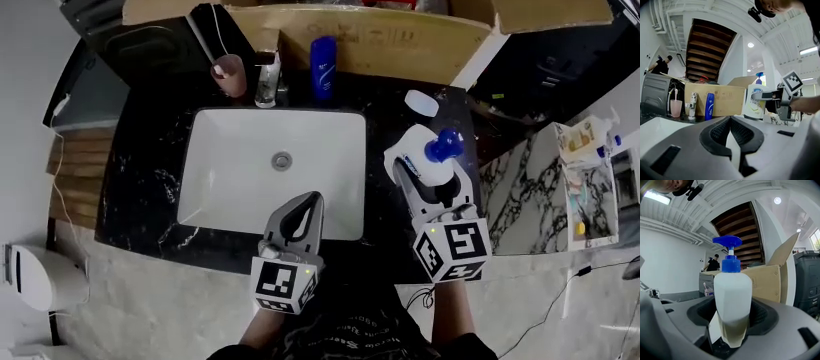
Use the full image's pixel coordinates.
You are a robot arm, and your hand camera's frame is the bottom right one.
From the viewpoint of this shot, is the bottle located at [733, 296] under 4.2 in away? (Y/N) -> Y
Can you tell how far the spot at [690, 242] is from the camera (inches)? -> 78.0 in
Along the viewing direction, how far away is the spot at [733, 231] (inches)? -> 62.8 in
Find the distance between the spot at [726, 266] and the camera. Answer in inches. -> 3.0 in
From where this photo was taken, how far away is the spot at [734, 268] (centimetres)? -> 7.5 cm
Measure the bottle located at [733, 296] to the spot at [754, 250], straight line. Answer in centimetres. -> 224.8 cm
